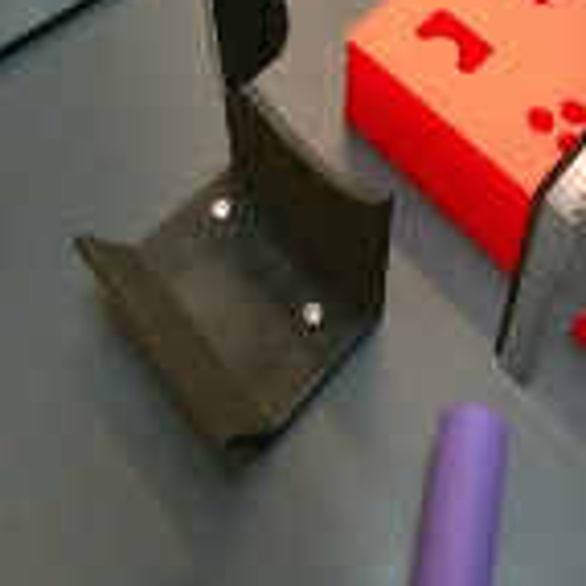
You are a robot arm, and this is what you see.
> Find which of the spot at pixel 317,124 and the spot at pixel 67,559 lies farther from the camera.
The spot at pixel 317,124 lies farther out.
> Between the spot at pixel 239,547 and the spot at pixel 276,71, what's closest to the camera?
The closer one is the spot at pixel 239,547.
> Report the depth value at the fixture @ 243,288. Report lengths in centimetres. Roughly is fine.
About 35 cm from the camera.
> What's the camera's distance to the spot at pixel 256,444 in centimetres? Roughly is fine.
The spot at pixel 256,444 sits about 32 cm away.
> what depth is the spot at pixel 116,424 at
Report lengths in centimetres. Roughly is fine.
About 32 cm from the camera.
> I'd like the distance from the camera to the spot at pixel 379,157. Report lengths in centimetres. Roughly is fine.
Roughly 40 cm from the viewpoint.
